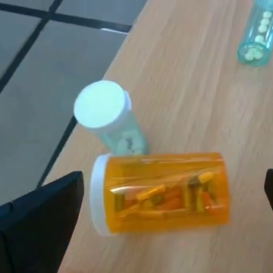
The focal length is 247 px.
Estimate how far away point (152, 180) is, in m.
0.125
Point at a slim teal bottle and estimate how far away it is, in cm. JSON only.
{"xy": [260, 32], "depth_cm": 18.0}
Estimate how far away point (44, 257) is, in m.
0.076
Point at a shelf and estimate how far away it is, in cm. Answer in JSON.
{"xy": [225, 106], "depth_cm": 17.0}
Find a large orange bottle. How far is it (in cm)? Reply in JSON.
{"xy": [163, 192], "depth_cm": 12.4}
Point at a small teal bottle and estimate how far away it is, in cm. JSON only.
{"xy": [108, 115], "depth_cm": 11.4}
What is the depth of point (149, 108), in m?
0.180
